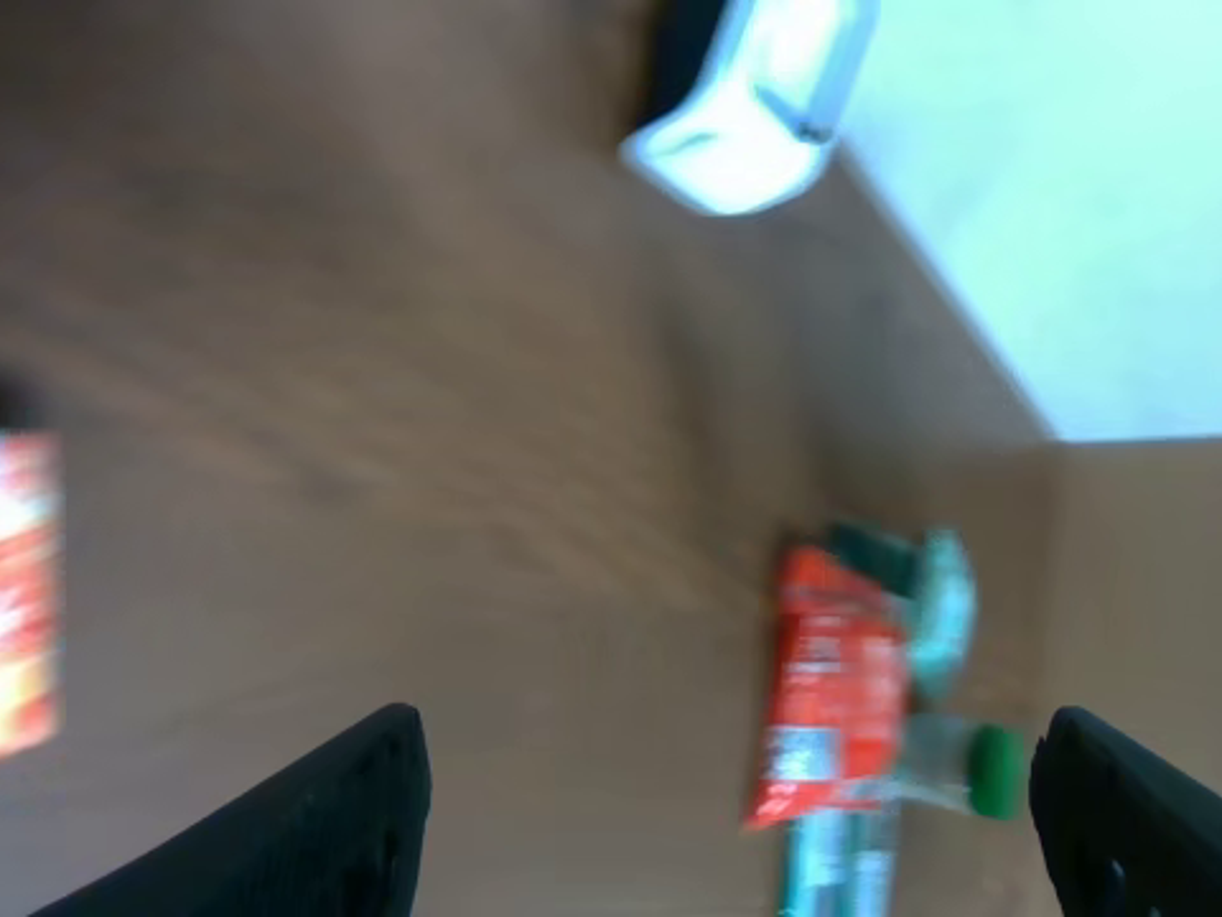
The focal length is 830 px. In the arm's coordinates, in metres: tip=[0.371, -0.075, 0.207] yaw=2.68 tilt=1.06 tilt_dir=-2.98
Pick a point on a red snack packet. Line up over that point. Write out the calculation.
Red snack packet: pixel (838, 676)
Spot straight below the gripper: (45, 617)
Offset right in the image ≈ 0.376 m
Offset up in the image ≈ -0.063 m
Image right, in the arm's axes = (cos(yaw), sin(yaw)) = (cos(2.68), sin(2.68)) = (-0.895, 0.445)
Image up, in the arm's axes = (-sin(yaw), cos(yaw)) = (-0.445, -0.895)
Move = offset right × image right + offset up × image up = 0.376 × (-0.895, 0.445) + (-0.063) × (-0.445, -0.895) = (-0.308, 0.224) m
Target = tip + move = (0.371, -0.075) + (-0.308, 0.224) = (0.063, 0.149) m
Distance to move = √((-0.308)² + 0.224²) = 0.381 m
Lined up to begin with (within 0.02 m)? 0.381 ≥ 0.02, so no
